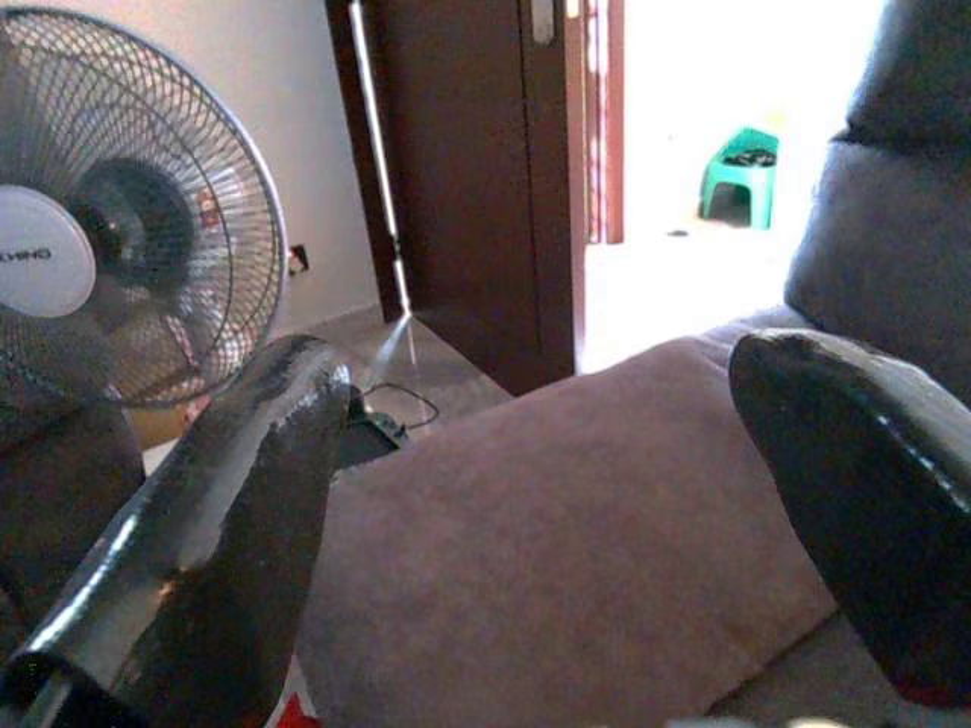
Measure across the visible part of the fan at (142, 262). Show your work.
Actual size ≈ 33.0 cm
Edge pixels: (142, 41), (142, 405)
Apparent size = 405 − 41 = 364 px
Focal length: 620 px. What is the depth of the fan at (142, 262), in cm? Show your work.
Depth = focal length × actual size / apparent size = 620 × 33.0 / 364 = 56.2 cm
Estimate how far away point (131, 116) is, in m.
0.51
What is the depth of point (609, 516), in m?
0.43
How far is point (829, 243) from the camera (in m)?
0.64
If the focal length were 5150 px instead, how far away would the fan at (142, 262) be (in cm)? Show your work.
Depth = focal length × actual size / apparent size = 5150 × 33.0 / 364 = 466.9 cm
